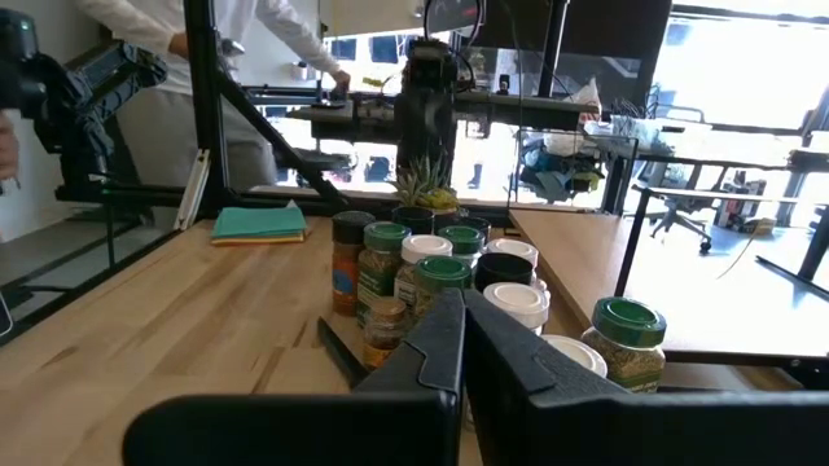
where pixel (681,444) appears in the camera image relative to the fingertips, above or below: below
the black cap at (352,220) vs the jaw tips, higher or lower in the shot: higher
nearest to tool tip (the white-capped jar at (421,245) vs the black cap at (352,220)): the white-capped jar
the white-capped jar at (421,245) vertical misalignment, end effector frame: down 79 mm
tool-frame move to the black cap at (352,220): left 81 mm, down 79 mm and forward 300 mm
